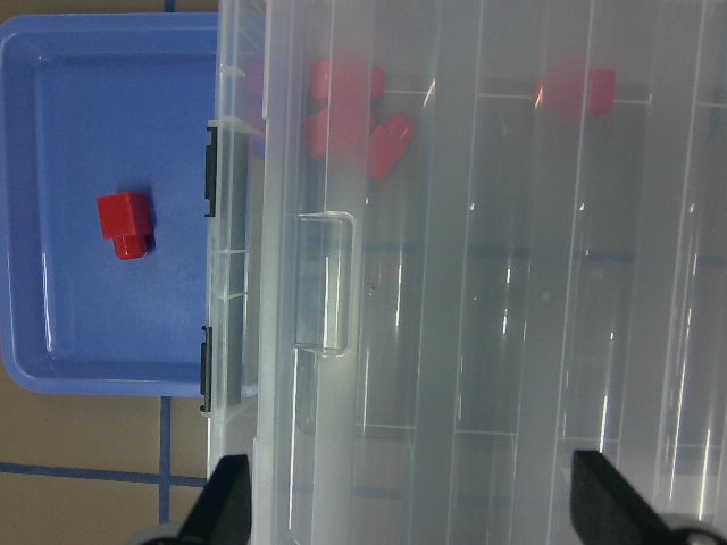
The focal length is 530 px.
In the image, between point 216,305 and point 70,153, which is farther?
point 70,153

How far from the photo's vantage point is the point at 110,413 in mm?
503

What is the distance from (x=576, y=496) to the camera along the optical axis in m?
0.142

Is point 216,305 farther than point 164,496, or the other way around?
point 164,496

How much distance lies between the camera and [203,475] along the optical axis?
50.5cm

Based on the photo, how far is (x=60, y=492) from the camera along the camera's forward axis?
0.514 metres

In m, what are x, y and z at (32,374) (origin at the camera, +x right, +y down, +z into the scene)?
(-0.301, 0.090, 0.473)

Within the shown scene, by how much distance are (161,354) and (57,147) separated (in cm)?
21.3

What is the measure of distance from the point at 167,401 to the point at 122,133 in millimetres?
251

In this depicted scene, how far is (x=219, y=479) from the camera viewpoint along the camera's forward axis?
130 millimetres

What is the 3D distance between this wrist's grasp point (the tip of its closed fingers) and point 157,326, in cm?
39.2

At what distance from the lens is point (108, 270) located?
49.0 cm

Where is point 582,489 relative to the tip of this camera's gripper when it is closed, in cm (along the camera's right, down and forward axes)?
(4.4, -0.1, -2.2)

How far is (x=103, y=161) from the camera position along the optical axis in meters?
0.481

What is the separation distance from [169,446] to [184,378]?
0.260ft

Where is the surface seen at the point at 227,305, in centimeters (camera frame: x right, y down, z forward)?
(-8.4, 1.9, 32.0)

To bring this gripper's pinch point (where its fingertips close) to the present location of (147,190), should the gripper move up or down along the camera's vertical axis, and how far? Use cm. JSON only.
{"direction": "up", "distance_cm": 13.5}

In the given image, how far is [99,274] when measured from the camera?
19.30 inches

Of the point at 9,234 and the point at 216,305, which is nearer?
the point at 216,305

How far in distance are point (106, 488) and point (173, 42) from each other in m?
0.421

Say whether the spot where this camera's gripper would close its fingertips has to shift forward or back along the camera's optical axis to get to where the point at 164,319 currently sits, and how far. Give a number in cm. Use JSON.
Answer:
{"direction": "forward", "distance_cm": 33.1}

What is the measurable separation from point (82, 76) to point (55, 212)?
0.126 meters

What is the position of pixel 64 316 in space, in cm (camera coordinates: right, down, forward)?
(-28.4, 3.9, 49.5)

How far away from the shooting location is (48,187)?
1.596 ft

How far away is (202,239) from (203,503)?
0.390 m
